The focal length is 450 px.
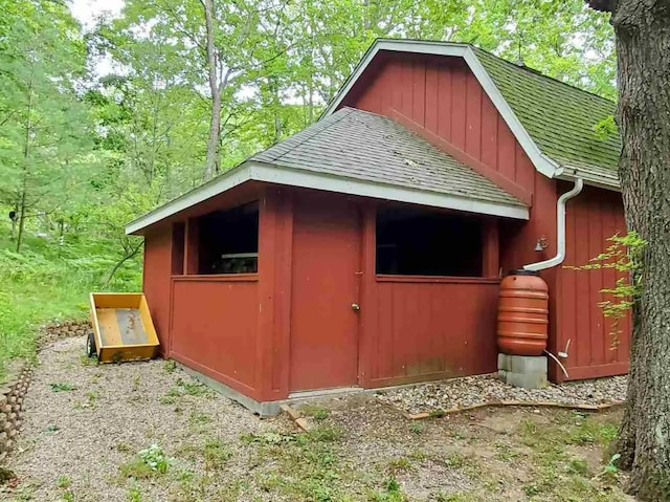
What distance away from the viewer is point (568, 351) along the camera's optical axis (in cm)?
534

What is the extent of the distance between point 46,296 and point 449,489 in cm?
1025

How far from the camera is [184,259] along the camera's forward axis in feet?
21.3

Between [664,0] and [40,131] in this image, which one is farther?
[40,131]

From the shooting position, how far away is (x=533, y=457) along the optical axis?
3.23 meters

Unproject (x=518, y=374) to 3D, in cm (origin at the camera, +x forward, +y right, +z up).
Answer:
(510, 208, -140)

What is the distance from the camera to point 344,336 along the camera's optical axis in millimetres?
4602

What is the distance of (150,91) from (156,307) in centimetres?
871

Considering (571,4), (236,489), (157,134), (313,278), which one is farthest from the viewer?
(157,134)

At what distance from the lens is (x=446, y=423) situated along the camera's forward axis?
155 inches

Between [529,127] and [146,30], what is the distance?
12.4m

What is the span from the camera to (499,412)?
4270 millimetres

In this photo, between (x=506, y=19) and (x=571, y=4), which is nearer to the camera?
(x=571, y=4)

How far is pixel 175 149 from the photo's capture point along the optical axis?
1394cm

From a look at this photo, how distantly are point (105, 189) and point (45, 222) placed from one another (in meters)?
4.06

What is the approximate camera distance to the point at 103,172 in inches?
527

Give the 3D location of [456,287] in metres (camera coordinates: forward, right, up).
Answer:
(5.30, 1.44, -0.43)

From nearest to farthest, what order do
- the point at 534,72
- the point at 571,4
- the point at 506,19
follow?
the point at 571,4, the point at 534,72, the point at 506,19

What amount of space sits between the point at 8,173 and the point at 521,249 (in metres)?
11.7

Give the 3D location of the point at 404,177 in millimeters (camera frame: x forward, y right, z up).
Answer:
(4840, 748, 788)

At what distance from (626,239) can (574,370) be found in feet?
10.1

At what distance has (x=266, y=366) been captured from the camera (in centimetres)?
408

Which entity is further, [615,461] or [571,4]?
[571,4]
